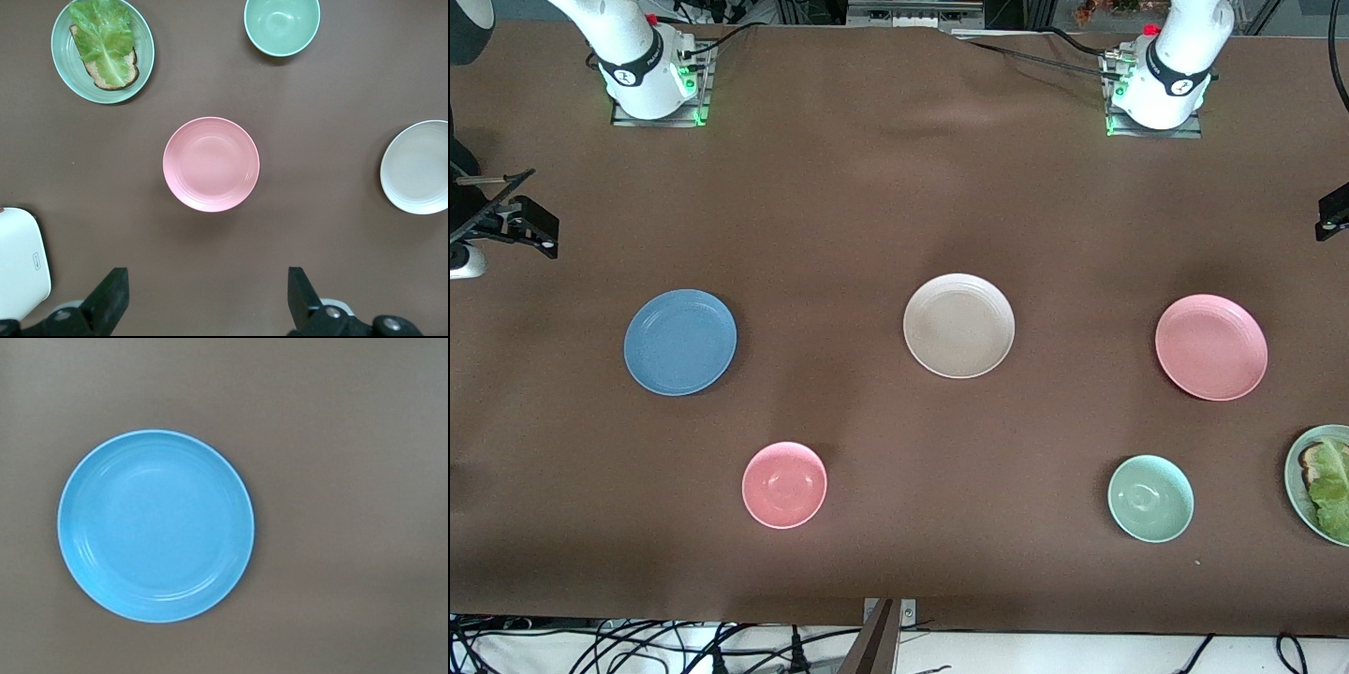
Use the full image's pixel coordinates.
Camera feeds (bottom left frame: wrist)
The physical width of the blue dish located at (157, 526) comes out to 0.202 m.
